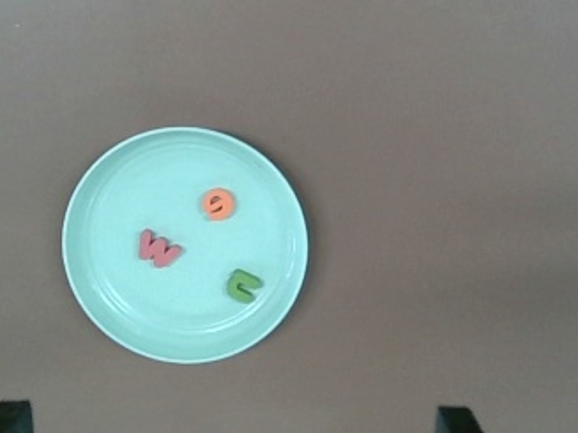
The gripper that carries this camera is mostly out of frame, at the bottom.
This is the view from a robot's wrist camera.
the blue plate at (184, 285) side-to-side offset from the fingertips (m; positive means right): -0.071
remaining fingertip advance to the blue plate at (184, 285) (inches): 16.2
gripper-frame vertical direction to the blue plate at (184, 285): down
